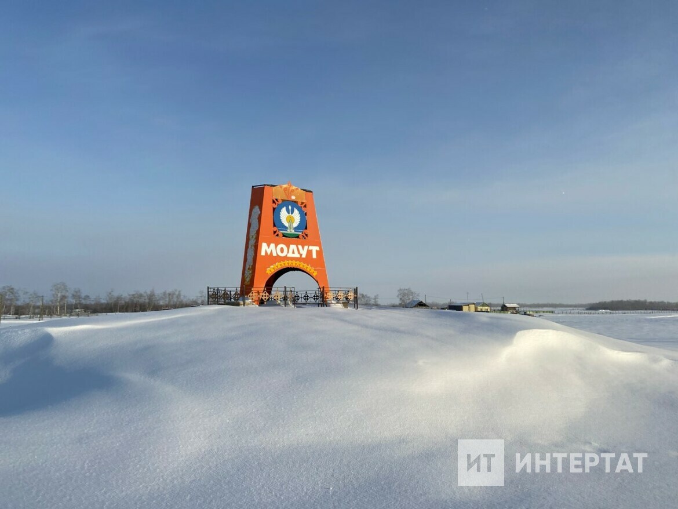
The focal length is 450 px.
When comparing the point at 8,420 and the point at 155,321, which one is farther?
the point at 155,321

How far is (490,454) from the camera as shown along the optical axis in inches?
280

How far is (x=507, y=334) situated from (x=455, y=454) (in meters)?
6.24

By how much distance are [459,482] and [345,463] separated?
1.65m

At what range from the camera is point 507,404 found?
8.87 m

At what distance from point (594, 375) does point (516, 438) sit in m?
4.54

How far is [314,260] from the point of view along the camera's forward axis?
74.2ft

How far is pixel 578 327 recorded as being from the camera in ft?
125

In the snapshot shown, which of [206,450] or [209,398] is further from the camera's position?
[209,398]

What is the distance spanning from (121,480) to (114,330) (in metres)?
7.62

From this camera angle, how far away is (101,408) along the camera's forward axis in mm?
7977

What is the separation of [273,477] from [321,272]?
1663 centimetres

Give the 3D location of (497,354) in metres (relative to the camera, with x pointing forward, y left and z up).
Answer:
(11.13, -3.96, -2.50)

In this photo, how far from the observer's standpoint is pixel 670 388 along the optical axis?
1035 cm

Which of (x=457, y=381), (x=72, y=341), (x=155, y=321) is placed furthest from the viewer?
(x=155, y=321)

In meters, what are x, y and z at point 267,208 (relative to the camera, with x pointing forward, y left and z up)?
(21.55, 3.46, 2.23)

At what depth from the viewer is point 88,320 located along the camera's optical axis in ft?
47.6

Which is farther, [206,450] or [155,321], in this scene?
[155,321]

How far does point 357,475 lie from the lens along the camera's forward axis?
20.7ft

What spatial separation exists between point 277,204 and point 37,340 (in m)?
12.0

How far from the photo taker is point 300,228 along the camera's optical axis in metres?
22.4

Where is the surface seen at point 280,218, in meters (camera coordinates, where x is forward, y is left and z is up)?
(21.88, 2.86, 1.78)

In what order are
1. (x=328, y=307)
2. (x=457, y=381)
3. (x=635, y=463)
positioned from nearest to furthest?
(x=635, y=463) → (x=457, y=381) → (x=328, y=307)
